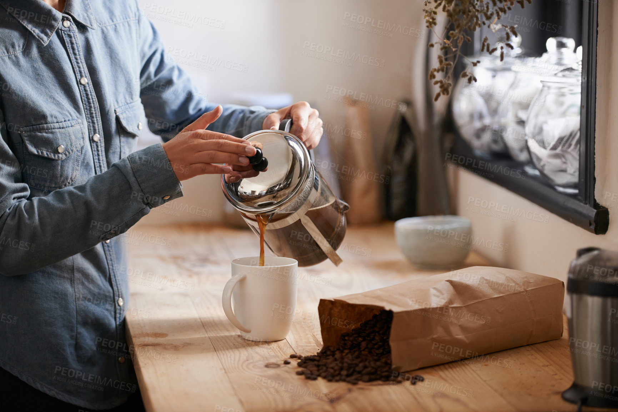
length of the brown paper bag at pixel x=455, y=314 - 0.28 metres
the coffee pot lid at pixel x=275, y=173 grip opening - 0.11 metres
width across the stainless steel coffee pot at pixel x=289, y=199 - 0.11 metres
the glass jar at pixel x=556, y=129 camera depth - 1.18 metres
